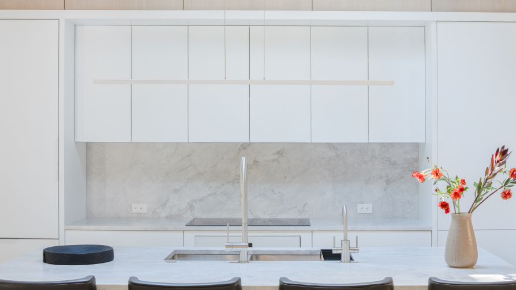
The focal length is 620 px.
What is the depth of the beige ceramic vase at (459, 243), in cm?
290.4
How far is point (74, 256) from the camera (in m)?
2.973
